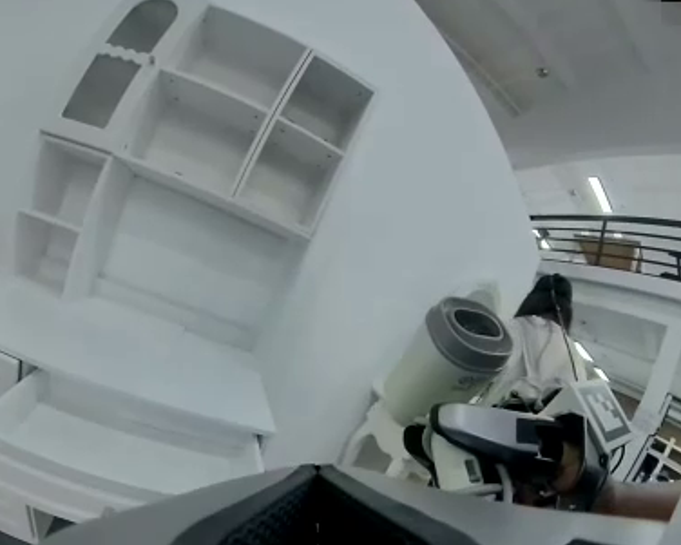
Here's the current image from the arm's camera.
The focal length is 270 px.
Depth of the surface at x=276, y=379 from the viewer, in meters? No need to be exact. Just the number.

1.16

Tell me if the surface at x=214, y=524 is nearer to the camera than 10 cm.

yep

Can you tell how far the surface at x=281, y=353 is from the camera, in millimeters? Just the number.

1168

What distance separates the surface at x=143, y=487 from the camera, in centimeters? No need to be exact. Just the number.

26

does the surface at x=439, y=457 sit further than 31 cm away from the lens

nope

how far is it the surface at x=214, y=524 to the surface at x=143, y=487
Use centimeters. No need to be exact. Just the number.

42

